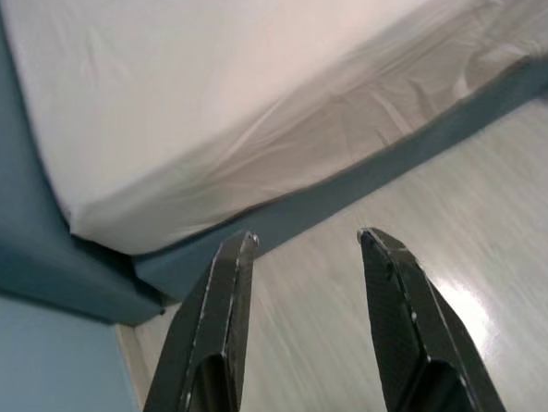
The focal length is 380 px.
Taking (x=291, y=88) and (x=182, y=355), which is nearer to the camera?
(x=182, y=355)

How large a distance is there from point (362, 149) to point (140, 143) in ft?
1.219

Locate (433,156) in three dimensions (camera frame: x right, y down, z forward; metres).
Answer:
(0.378, -0.117, 0.885)

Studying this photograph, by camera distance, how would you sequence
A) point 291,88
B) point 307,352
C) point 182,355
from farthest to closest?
point 307,352 → point 291,88 → point 182,355

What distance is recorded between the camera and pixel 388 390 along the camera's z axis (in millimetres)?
85

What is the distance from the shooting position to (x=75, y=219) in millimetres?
543

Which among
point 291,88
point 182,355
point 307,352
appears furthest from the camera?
point 307,352

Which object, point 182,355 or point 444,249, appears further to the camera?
point 444,249

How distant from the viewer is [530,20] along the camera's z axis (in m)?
0.599

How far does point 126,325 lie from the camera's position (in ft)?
2.906

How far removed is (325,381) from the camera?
73.1 cm

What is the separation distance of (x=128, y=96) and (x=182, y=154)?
0.467 feet

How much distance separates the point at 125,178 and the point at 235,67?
0.222 m

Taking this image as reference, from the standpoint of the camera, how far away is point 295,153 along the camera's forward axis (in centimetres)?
59.7

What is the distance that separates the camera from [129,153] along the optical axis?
53.2 cm

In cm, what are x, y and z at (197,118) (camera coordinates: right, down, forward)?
(-10.7, -12.2, 52.5)

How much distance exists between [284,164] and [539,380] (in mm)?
570

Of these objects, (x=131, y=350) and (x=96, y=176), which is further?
(x=131, y=350)

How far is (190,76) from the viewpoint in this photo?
0.558 metres

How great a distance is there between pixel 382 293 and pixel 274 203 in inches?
23.80

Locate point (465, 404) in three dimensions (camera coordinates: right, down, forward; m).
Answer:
(0.032, 0.033, 0.063)

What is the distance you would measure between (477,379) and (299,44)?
53.4 centimetres

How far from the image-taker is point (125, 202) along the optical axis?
1.759 ft
